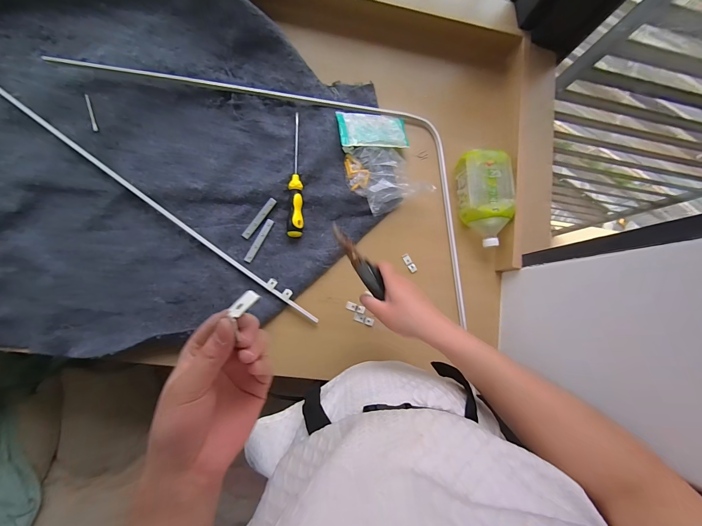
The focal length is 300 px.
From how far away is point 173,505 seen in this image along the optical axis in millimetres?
222

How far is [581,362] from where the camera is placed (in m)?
0.485

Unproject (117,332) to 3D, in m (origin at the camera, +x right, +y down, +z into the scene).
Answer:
(-0.415, 0.125, 0.535)

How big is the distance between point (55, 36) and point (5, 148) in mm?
229

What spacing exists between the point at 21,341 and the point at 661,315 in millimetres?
940

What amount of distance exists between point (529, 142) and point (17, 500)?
1.381m

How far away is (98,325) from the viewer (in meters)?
0.535

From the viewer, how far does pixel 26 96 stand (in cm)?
53.2

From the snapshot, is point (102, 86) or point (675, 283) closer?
point (675, 283)

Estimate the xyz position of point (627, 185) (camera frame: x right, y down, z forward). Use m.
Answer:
(1.267, -0.356, 1.380)

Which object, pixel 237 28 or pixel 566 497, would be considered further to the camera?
pixel 237 28

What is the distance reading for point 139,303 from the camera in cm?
54.8

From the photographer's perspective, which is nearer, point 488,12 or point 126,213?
point 126,213

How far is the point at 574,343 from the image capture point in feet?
1.618

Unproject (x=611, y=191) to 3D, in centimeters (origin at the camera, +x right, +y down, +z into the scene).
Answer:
(127.0, -34.9, 146.6)

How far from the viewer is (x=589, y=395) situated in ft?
1.556

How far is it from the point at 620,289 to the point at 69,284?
0.881 metres

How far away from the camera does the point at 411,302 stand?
1.362 feet

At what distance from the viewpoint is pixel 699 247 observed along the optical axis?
12.65 inches

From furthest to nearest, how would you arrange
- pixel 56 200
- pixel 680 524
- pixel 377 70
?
1. pixel 377 70
2. pixel 56 200
3. pixel 680 524

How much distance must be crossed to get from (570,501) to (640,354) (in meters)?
0.242

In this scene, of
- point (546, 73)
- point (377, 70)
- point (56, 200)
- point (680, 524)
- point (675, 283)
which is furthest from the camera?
point (377, 70)

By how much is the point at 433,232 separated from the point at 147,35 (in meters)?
0.679
